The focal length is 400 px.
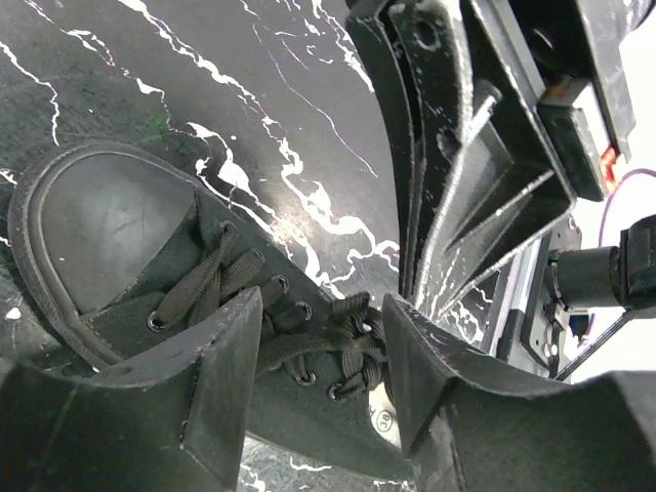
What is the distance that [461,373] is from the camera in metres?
0.074

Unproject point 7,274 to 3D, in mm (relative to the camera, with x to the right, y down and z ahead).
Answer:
(-131, 10, 161)

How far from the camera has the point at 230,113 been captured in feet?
0.767

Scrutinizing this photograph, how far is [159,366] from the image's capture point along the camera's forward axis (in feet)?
0.248

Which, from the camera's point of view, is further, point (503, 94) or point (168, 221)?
point (168, 221)

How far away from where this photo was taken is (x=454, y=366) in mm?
79

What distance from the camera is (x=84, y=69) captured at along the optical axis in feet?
0.620

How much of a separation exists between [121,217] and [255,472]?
14.9cm

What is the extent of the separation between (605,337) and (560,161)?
0.996 feet

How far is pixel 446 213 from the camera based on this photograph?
0.451 feet

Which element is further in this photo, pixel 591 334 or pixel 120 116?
pixel 591 334

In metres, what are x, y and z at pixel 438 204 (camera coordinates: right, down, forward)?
(0.037, -0.015, 0.135)

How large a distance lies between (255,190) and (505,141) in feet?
0.467

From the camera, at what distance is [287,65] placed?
26.5 centimetres

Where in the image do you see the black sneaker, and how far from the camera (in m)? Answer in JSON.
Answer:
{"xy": [113, 220], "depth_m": 0.148}

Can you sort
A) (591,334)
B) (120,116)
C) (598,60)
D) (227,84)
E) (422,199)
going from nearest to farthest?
(598,60) → (422,199) → (120,116) → (227,84) → (591,334)

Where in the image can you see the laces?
(338, 344)

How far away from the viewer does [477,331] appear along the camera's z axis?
1.153 ft

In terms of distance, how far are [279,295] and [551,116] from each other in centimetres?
12.2
